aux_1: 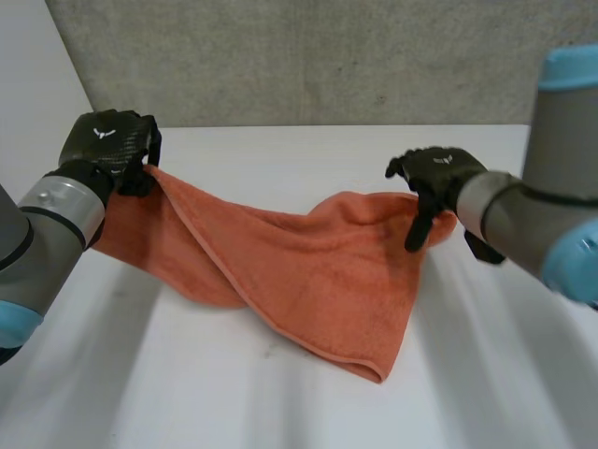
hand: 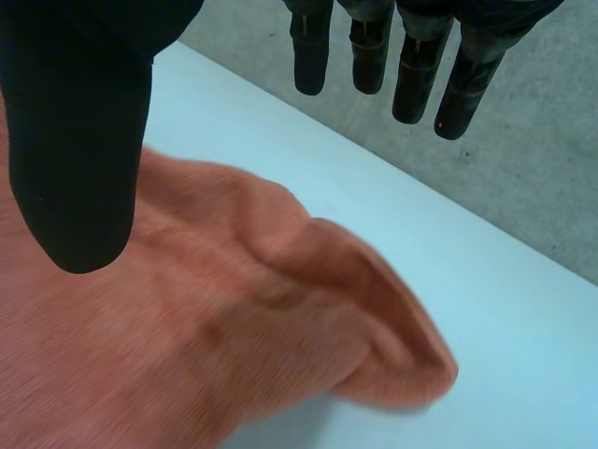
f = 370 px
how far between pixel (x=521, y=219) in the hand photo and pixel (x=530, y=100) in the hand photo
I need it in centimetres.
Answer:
About 18.2 cm, straight-line.
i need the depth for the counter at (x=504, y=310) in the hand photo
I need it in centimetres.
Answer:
Roughly 44.8 cm.
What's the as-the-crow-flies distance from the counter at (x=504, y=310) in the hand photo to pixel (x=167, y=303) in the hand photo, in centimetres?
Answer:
It's about 39.2 cm.
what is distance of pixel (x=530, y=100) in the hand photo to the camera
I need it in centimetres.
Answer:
I'd say 52.4 cm.
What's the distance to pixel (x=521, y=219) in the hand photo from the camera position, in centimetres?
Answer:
I'd say 58.4 cm.
